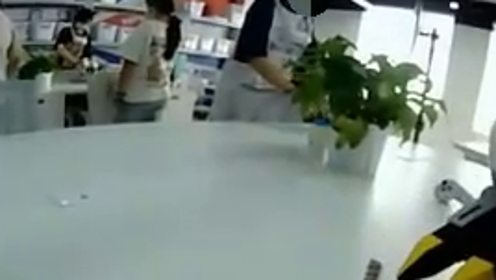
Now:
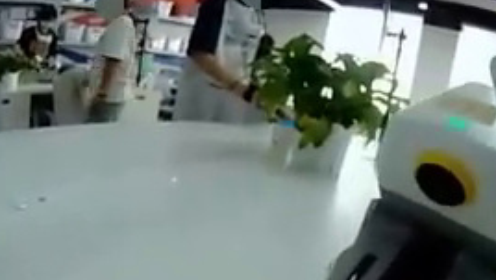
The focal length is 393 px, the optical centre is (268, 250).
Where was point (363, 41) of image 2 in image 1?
[395, 41]
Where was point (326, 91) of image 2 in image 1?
[362, 92]
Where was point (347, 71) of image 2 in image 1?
[381, 72]
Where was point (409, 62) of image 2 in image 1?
[442, 62]
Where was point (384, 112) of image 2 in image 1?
[418, 112]
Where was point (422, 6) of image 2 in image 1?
[454, 5]
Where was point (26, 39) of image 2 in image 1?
[61, 40]
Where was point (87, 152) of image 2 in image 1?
[126, 151]
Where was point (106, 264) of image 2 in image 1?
[149, 259]
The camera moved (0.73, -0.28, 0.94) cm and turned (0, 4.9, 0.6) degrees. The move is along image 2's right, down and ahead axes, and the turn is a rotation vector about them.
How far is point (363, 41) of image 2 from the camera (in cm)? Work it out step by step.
Match in image 1: (395, 41)
Lens distortion: too large to triangulate
Depth by eye ≈ 500.1 cm
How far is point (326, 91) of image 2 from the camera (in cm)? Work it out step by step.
Match in image 1: (362, 92)
Lens distortion: too large to triangulate
Depth by eye ≈ 83.7 cm
